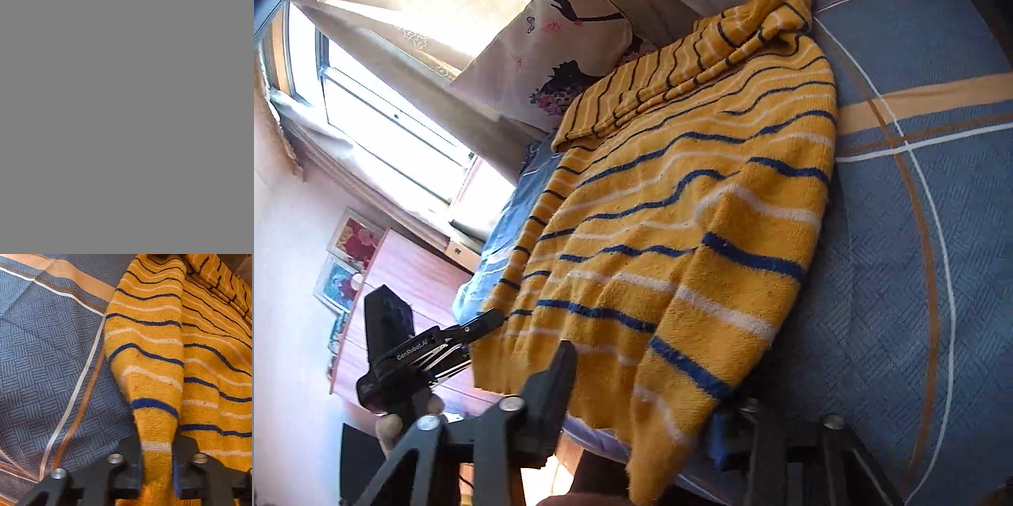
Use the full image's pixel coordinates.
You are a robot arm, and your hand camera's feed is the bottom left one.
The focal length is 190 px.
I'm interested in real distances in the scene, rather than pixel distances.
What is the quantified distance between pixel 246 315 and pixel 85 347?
0.310 meters

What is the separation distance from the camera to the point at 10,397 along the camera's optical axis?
103mm

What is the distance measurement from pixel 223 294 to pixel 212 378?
8.04 inches

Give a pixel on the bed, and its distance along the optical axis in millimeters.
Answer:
(7, 327), 120 millimeters

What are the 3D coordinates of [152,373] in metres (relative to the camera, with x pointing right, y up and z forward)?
(0.017, 0.004, 0.117)

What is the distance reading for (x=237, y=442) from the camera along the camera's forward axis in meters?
0.137

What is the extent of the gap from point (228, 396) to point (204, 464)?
11.3cm

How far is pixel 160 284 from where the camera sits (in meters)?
0.187

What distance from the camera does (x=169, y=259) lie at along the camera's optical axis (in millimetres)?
231

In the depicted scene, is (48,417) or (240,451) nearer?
(48,417)

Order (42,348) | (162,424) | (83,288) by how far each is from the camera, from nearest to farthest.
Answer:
1. (162,424)
2. (42,348)
3. (83,288)

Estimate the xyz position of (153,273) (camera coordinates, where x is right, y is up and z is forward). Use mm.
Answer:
(31, 138, 211)

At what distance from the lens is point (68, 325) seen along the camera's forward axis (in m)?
0.142

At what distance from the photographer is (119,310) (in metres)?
0.157

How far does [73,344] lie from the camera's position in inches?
5.43

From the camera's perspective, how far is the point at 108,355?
0.137 metres

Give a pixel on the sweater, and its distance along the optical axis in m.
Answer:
(235, 363), 0.182 m

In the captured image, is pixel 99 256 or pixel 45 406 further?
pixel 99 256
